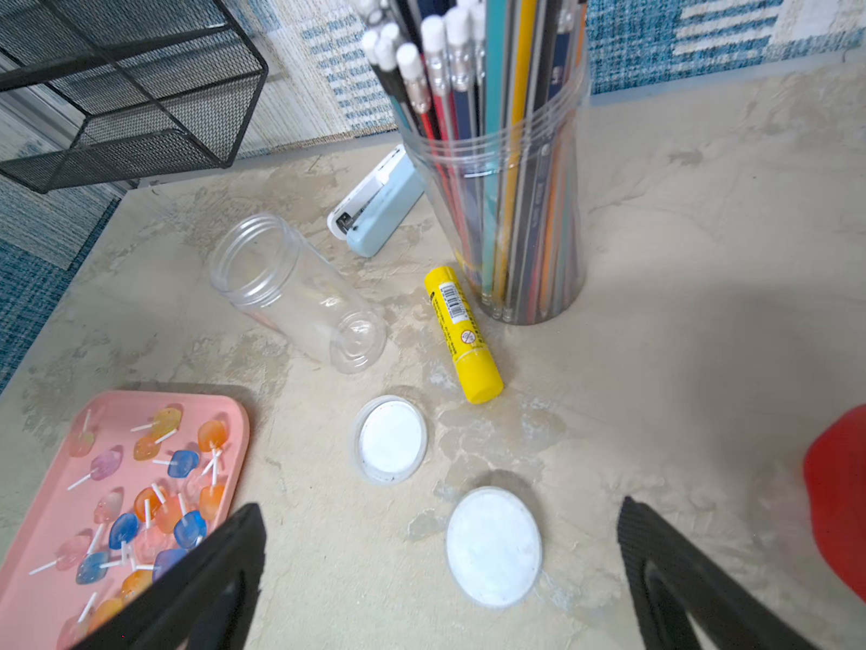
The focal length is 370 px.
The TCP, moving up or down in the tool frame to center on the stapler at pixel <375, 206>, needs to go 3 cm up.
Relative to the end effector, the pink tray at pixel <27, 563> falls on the left.
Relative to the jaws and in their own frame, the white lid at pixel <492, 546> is 3 cm right, 11 cm down and 7 cm forward.
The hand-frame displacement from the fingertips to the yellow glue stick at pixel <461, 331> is 1 cm right, 3 cm down and 16 cm forward.
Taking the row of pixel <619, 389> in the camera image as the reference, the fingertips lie below it.
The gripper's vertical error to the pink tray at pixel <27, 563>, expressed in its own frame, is 22 cm down.
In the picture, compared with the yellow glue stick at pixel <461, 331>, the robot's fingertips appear lower.
